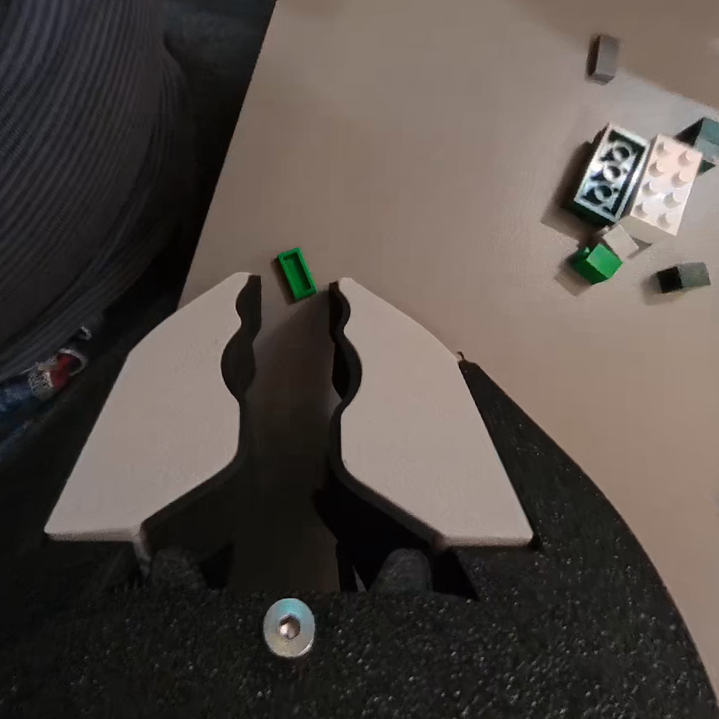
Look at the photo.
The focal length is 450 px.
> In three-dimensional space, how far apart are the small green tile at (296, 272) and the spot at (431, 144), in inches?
2.7 inches
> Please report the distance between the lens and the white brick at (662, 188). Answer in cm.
15.9 centimeters
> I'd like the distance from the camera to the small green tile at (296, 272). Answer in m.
0.144 meters
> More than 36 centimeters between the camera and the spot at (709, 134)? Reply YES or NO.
NO
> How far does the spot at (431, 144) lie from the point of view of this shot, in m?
0.158 meters
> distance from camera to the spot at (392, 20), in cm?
15.9 centimeters
